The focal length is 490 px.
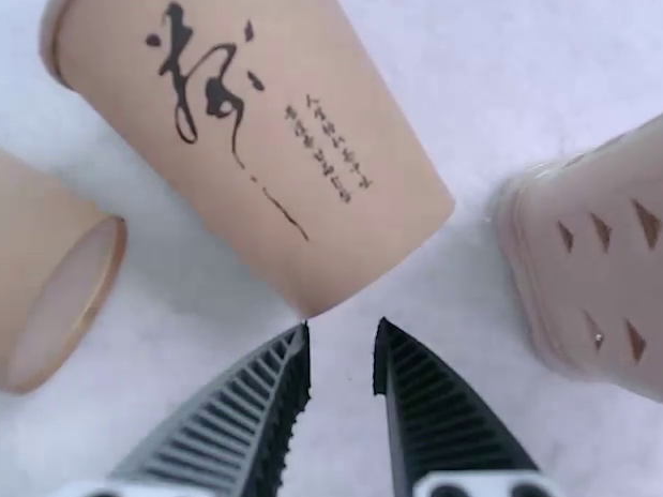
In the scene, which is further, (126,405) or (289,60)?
(126,405)

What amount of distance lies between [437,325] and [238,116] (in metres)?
0.094

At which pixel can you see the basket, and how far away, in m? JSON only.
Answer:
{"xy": [603, 281], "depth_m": 0.118}

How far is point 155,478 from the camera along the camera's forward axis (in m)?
0.083

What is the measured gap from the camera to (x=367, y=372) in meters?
0.156

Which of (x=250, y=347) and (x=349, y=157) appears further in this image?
(x=250, y=347)

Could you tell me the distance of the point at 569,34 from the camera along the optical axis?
6.25 inches

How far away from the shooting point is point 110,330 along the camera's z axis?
153 mm

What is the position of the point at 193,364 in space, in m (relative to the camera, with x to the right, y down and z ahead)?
(-0.044, 0.037, 0.155)

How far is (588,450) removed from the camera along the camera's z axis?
16.2 cm

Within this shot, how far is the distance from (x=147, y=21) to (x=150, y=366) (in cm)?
10.4

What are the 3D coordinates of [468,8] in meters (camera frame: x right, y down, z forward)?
(0.044, -0.078, 0.157)

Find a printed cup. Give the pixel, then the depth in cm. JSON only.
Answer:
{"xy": [251, 140], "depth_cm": 10.3}

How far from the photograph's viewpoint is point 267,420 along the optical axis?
9.9 centimetres

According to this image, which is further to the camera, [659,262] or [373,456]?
[373,456]

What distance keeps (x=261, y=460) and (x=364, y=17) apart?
0.435 ft

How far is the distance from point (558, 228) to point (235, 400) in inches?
3.62

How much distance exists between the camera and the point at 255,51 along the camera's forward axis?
10.0 cm

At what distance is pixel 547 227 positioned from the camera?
134 mm
